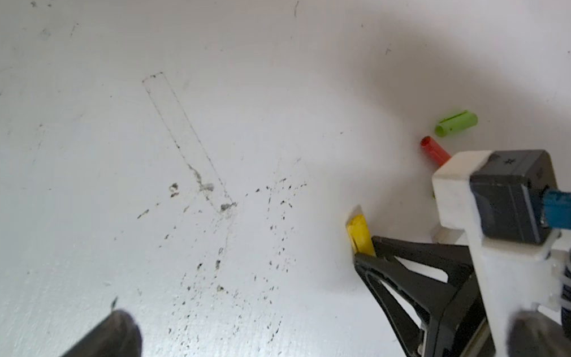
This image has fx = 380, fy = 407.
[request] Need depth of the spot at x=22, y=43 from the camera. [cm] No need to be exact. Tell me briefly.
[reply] Its depth is about 18 cm.
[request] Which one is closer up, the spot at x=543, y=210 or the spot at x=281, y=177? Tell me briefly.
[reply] That's the spot at x=543, y=210.
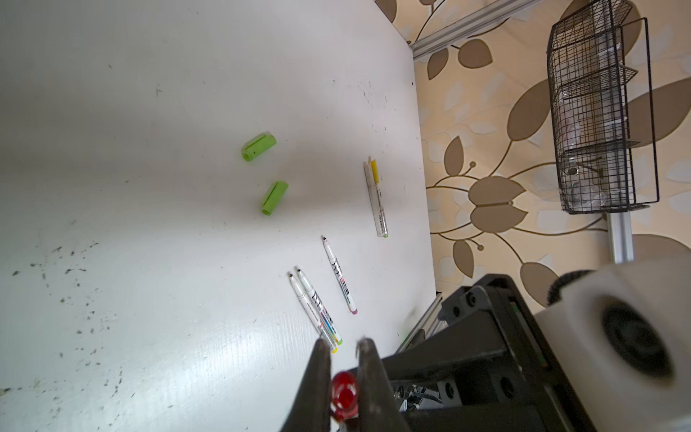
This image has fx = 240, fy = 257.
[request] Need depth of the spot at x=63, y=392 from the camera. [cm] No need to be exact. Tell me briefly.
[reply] Its depth is about 14 cm.
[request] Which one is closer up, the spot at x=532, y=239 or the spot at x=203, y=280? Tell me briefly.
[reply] That's the spot at x=203, y=280.
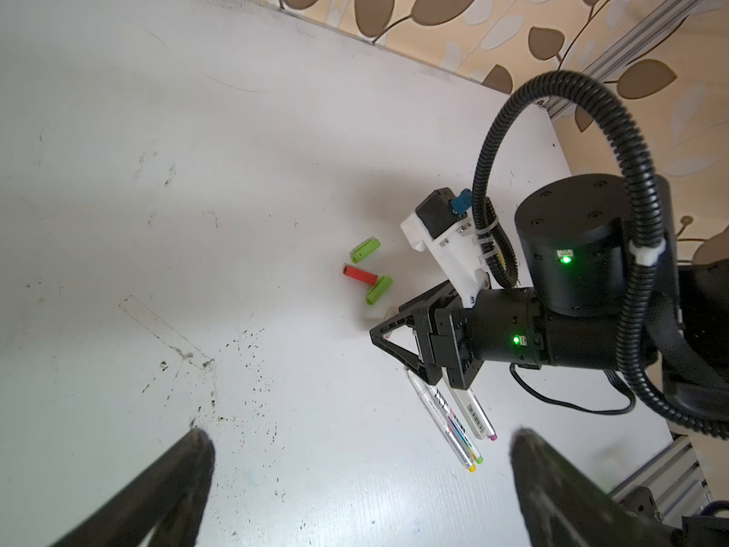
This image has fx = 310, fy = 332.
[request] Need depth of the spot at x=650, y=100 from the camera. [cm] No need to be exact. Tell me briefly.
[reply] Its depth is about 61 cm.
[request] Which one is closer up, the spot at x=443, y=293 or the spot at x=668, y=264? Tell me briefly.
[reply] That's the spot at x=668, y=264.
